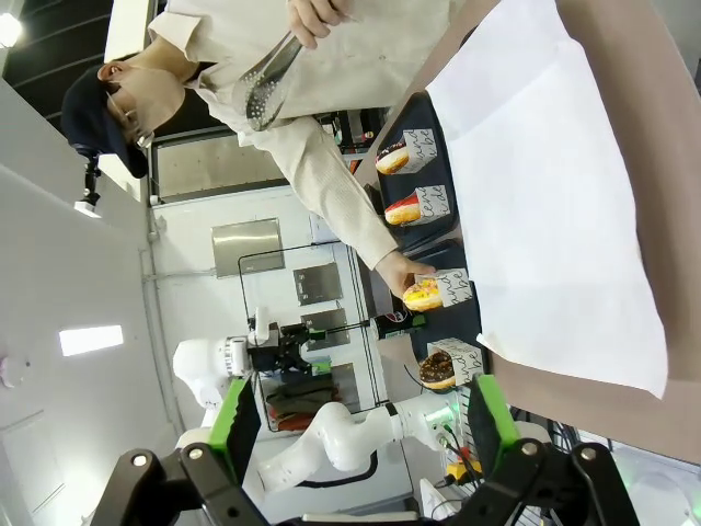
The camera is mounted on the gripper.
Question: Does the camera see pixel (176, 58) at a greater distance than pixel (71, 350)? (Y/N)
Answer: N

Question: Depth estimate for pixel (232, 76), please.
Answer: about 65.3cm

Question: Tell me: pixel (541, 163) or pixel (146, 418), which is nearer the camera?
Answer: pixel (541, 163)

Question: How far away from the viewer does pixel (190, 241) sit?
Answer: about 453.7cm

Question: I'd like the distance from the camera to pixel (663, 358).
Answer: about 25.8cm

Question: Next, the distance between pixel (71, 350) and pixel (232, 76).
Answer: about 293.8cm

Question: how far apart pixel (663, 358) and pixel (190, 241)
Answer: about 484.1cm

